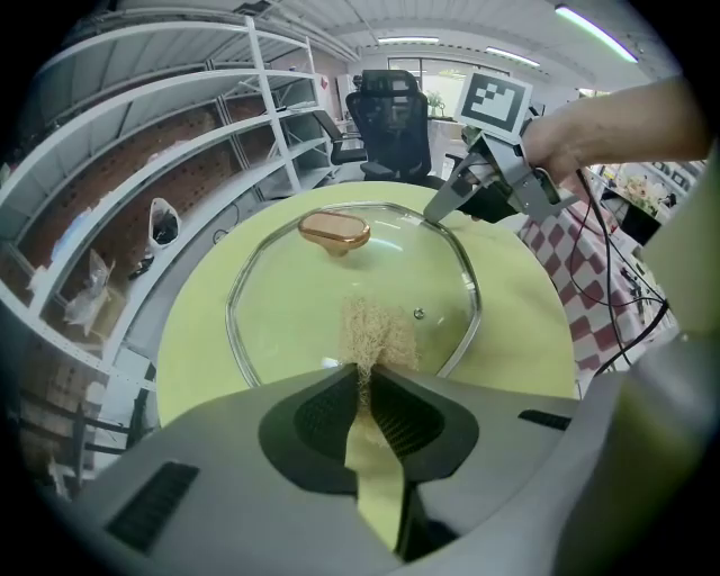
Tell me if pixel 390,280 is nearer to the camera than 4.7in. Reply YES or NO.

NO

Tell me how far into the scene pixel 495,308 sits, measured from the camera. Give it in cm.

15.8

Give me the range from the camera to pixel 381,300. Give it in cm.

18.0

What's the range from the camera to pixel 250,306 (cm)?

19.3

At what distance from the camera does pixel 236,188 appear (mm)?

1011

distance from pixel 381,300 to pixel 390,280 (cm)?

2.9

